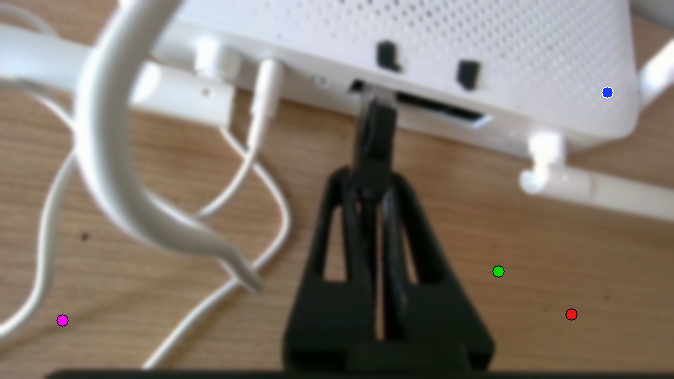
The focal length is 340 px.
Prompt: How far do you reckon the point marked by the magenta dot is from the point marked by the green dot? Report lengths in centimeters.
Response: 16.6

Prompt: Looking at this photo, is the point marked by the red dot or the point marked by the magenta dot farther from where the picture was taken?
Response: point marked by the red dot

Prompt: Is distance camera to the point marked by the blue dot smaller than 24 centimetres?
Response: yes

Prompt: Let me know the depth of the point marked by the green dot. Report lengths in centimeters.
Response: 15.3

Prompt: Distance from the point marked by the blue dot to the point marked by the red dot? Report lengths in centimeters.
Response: 10.1

